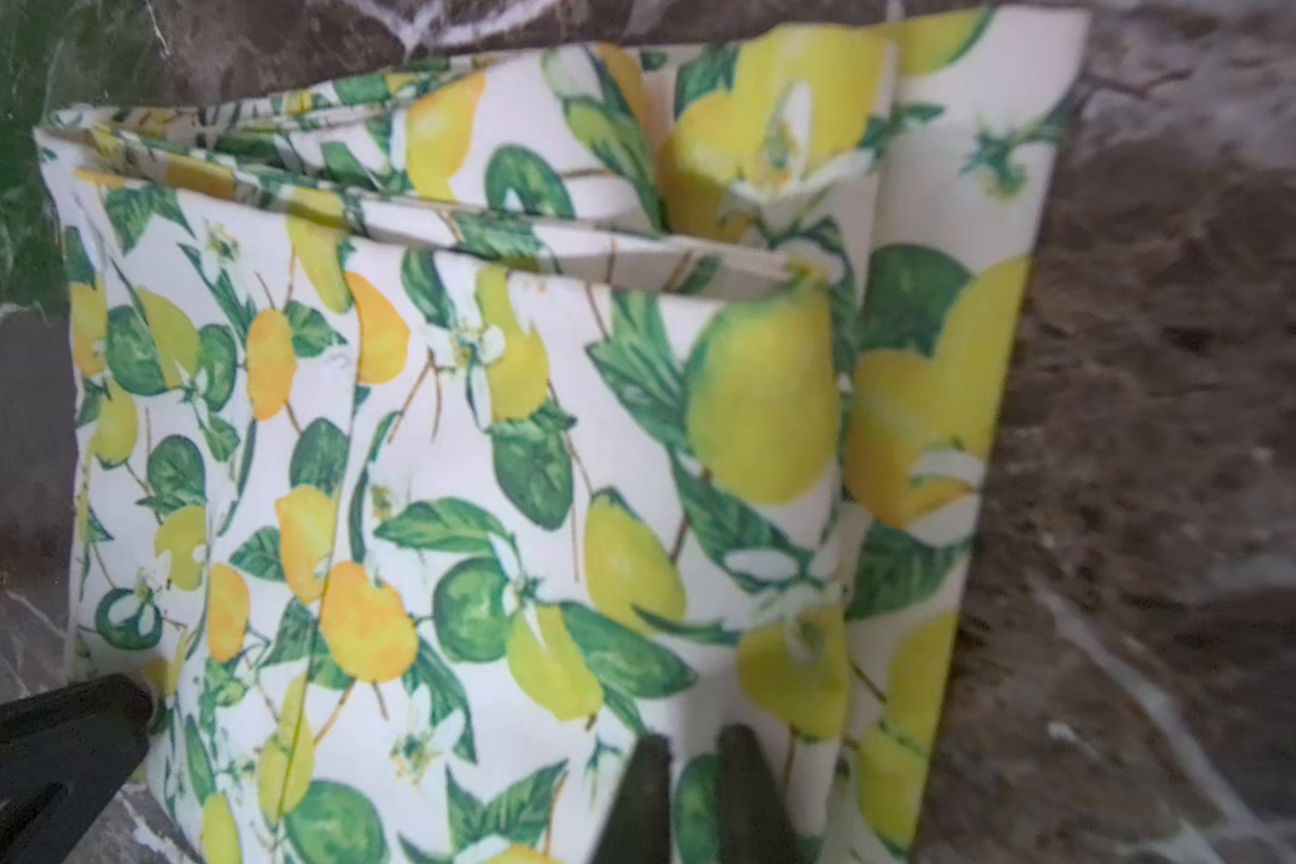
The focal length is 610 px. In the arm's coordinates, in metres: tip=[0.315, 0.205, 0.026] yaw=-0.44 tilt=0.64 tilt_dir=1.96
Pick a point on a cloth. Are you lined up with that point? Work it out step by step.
Cloth: pixel (542, 342)
Spot straight below the gripper: (730, 718)
Offset right in the image ≈ -0.019 m
Offset up in the image ≈ 0.062 m
Image right, in the arm's axes = (cos(yaw), sin(yaw)) = (cos(-0.44), sin(-0.44)) = (0.905, -0.426)
Image up, in the arm's axes = (-sin(yaw), cos(yaw)) = (0.426, 0.905)
Move = offset right · image right + offset up · image up = -0.019 · (0.905, -0.426) + 0.062 · (0.426, 0.905) = (0.009, 0.064) m
Goal = tip + move = (0.315, 0.205) + (0.009, 0.064) = (0.324, 0.269) m
Distance to move = √(0.009² + 0.064²) = 0.065 m
Lined up (within 0.02 m)? 0.065 ≥ 0.02, so no
